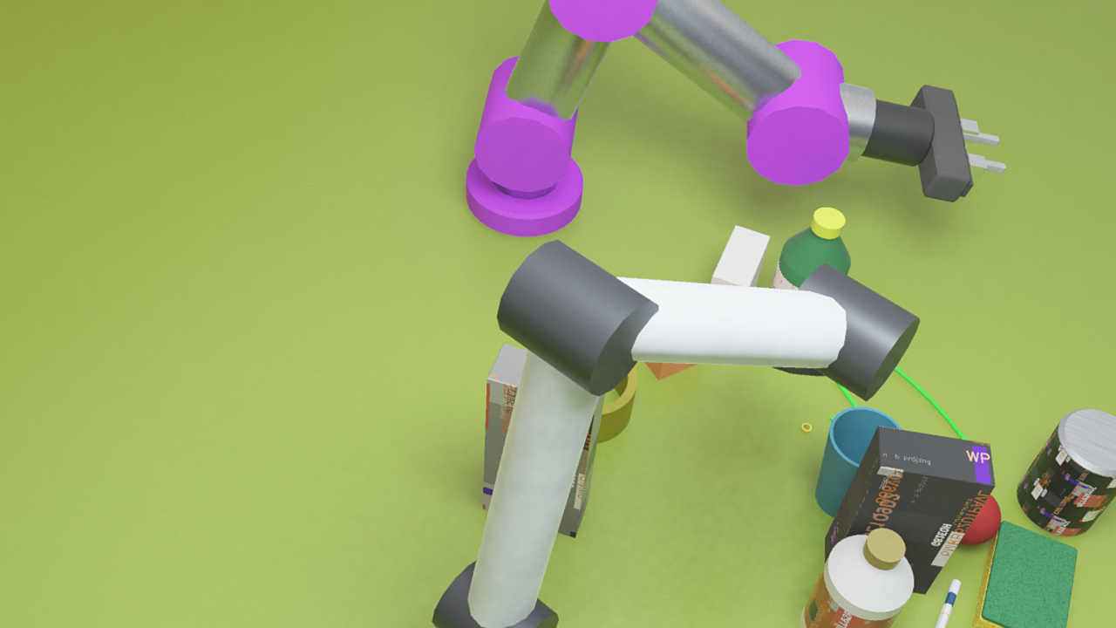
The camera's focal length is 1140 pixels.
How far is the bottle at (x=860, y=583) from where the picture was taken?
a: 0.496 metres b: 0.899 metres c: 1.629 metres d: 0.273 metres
b
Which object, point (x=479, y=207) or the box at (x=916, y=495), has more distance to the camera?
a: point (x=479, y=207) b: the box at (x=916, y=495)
a
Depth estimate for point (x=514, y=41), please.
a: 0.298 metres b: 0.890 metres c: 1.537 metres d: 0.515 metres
c
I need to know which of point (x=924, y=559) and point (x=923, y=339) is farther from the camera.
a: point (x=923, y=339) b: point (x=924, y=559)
a
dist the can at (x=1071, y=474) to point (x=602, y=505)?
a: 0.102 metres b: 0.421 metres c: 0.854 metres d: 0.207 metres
b
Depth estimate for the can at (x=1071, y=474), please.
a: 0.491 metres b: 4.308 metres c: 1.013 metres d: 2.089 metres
c
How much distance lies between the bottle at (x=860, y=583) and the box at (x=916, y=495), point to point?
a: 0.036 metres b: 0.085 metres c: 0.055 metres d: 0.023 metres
b
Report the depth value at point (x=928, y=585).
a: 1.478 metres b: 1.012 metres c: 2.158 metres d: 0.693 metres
b
